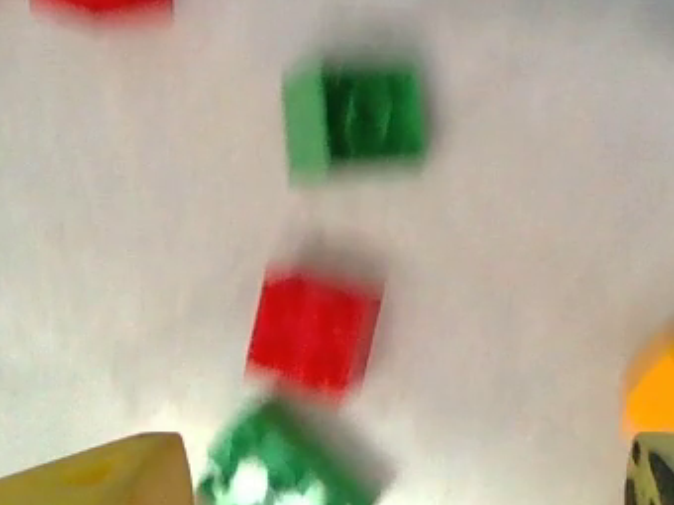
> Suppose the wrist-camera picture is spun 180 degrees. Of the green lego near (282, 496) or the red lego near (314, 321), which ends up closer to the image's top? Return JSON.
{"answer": "the green lego"}
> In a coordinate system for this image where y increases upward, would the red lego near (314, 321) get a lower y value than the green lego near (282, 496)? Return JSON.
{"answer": "no"}
